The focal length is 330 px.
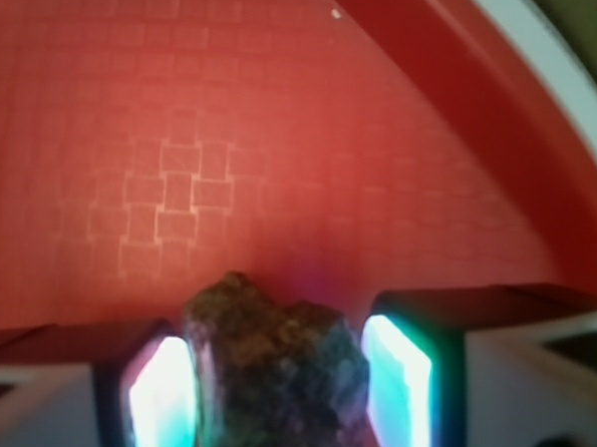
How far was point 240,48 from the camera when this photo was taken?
11.0cm

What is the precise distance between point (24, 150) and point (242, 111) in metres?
0.073

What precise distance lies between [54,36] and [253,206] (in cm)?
9.0

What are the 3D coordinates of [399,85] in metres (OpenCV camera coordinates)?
(0.036, -0.049, 0.117)

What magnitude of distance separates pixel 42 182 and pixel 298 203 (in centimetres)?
8.3

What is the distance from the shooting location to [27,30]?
0.324 ft

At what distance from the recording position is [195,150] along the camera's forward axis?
106 millimetres

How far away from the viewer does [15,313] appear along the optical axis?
3.69 inches

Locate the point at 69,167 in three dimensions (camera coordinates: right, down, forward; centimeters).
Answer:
(-7.3, -1.8, 9.9)

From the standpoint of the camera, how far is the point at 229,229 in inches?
4.16

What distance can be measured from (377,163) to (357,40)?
0.146 feet

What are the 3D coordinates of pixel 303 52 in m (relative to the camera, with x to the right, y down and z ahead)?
(0.002, -0.059, 0.113)

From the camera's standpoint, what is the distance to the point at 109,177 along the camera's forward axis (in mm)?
101

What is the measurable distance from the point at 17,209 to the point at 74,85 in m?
0.045

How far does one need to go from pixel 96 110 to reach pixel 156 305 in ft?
0.217

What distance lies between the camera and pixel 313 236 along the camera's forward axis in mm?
110

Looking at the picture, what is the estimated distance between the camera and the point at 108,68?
0.103 m

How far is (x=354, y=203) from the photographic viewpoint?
0.369ft
